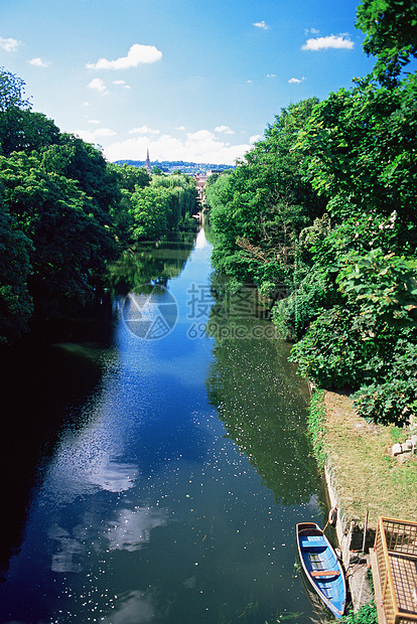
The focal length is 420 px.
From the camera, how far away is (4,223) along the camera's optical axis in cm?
1831

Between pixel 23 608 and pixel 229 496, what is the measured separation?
589 cm

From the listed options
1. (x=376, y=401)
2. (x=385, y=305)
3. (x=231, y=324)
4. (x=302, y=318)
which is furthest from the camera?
(x=231, y=324)

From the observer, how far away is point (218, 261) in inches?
1405

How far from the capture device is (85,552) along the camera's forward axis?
10.6 m

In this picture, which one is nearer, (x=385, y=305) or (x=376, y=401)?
(x=385, y=305)

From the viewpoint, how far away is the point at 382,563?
8102mm

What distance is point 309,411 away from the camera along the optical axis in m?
17.4

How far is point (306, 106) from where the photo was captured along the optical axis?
30.7 m

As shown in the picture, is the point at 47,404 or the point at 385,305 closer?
the point at 385,305

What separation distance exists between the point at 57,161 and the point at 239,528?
1099 inches

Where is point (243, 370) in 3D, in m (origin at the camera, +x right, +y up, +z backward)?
(1.77, -2.99, -21.27)

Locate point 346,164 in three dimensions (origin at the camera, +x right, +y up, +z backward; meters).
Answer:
(2.55, 2.72, -7.70)

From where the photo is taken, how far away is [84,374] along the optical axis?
65.9 ft

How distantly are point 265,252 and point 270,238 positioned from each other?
1.00m

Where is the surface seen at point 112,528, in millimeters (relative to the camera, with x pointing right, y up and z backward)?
(-2602, -5872, -11320)

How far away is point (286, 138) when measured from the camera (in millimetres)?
26453

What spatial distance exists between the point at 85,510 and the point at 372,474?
26.9 feet

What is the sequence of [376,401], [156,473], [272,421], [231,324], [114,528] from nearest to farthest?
1. [376,401]
2. [114,528]
3. [156,473]
4. [272,421]
5. [231,324]

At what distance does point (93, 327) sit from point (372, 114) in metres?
22.0

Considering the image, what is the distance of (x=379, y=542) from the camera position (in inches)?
334

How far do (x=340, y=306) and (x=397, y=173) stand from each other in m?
3.04

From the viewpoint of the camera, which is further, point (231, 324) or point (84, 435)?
point (231, 324)
